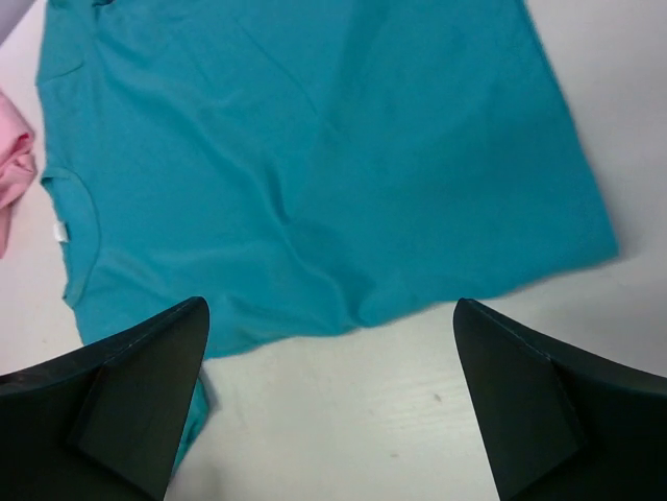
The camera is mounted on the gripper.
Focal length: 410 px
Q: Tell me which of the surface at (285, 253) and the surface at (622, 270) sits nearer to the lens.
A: The surface at (622, 270)
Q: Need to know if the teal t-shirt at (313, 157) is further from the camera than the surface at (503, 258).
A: Yep
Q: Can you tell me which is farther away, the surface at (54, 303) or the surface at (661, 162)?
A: The surface at (54, 303)
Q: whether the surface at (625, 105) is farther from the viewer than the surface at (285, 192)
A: Nope
